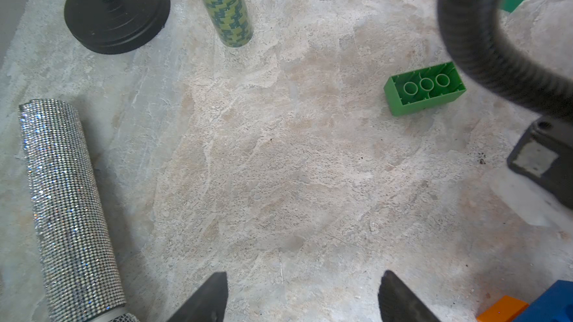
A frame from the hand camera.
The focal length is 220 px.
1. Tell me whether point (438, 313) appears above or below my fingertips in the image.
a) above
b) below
b)
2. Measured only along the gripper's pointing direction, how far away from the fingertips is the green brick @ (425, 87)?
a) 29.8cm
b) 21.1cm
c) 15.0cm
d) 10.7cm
c)
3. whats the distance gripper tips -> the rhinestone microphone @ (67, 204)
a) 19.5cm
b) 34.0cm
a)
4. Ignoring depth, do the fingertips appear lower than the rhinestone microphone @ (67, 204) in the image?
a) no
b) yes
b)
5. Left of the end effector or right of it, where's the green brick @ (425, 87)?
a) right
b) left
a)
